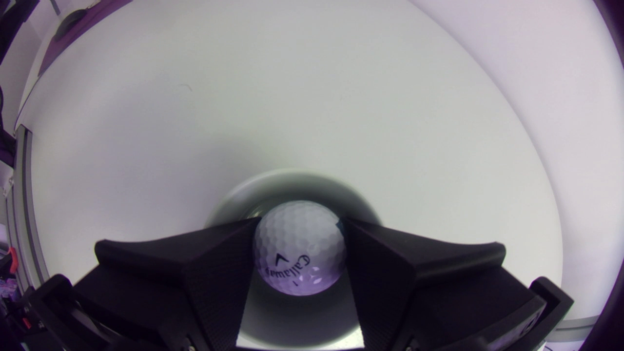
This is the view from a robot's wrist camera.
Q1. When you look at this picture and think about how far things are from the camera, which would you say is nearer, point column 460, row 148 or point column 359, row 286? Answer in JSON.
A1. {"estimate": "point column 359, row 286"}

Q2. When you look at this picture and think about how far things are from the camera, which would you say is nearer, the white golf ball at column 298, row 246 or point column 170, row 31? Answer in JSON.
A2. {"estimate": "white golf ball at column 298, row 246"}

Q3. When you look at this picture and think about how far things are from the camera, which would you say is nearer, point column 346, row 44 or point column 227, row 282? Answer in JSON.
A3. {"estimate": "point column 227, row 282"}

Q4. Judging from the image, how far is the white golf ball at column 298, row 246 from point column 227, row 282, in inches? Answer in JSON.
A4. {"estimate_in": 1.5}

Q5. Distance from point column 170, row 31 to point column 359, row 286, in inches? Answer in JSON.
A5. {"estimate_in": 15.3}

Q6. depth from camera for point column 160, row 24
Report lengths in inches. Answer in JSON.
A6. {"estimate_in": 10.2}

